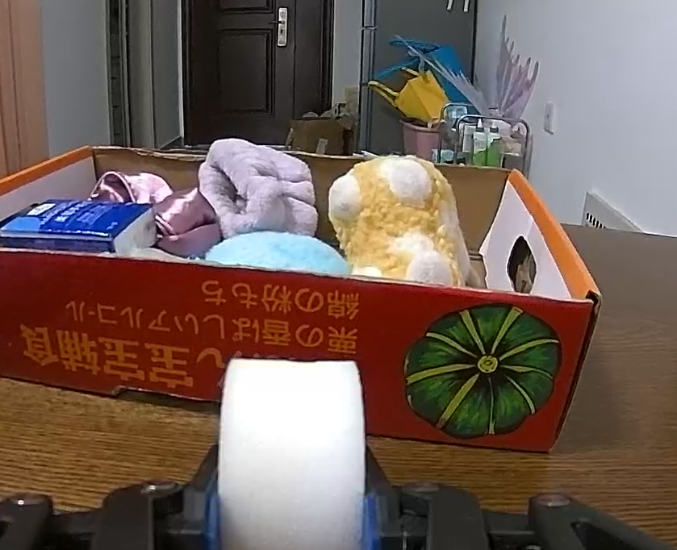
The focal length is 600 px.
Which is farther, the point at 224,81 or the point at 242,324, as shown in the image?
the point at 224,81

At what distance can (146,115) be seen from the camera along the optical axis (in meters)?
3.649

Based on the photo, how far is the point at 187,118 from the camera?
4.600 meters

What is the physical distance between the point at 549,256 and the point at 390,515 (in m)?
0.202

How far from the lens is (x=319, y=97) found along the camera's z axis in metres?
4.578

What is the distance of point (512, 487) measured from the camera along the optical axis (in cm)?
21.1

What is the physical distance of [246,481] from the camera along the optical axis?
0.104m

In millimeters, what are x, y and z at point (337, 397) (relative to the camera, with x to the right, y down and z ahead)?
(0, 24, 115)

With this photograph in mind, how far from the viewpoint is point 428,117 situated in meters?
2.423

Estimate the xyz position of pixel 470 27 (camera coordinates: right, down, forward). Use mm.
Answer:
(657, -1213, 2716)

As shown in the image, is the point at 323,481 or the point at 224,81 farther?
the point at 224,81

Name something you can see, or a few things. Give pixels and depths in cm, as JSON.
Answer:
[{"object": "white foam roll", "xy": [290, 479], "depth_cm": 10.4}]

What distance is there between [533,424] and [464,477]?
35 mm

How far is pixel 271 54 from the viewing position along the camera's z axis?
4.434m

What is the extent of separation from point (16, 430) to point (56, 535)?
171 millimetres

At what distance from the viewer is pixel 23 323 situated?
0.238 meters

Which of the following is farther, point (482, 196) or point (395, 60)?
point (395, 60)

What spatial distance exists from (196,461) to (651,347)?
265 millimetres
